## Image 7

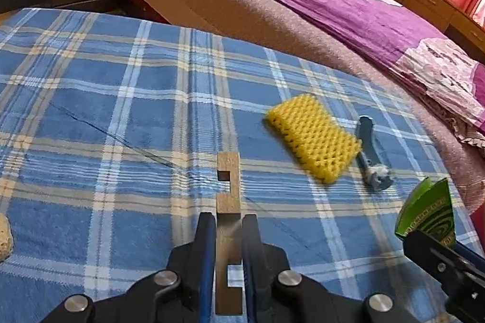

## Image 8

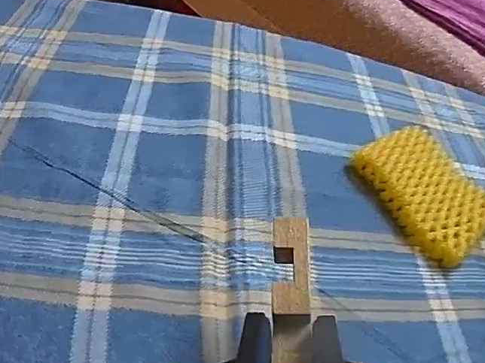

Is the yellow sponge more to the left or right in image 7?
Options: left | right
right
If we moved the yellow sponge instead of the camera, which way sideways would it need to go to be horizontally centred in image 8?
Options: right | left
left
